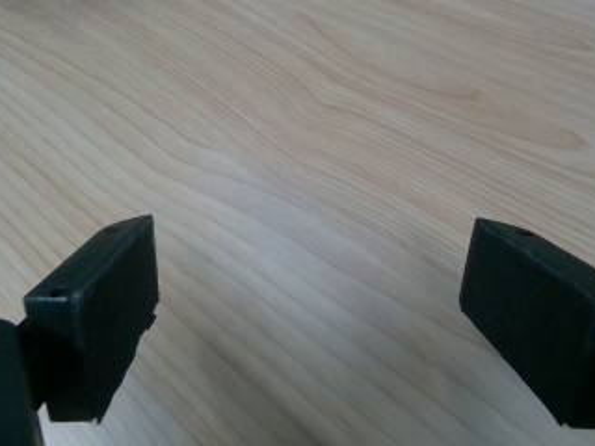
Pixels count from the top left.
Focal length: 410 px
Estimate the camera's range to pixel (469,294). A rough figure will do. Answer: Approx. 0.10 m.
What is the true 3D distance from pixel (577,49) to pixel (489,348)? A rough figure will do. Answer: Approx. 0.16 m.
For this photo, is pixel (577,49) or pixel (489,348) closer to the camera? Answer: Pixel (489,348).
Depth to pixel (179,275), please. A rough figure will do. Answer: Approx. 0.13 m.
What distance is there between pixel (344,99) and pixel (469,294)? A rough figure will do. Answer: Approx. 0.11 m.
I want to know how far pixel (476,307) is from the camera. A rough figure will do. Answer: Approx. 0.09 m.
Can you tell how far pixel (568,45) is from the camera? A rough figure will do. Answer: Approx. 0.20 m.
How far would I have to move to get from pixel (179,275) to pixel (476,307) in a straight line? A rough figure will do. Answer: Approx. 0.09 m.
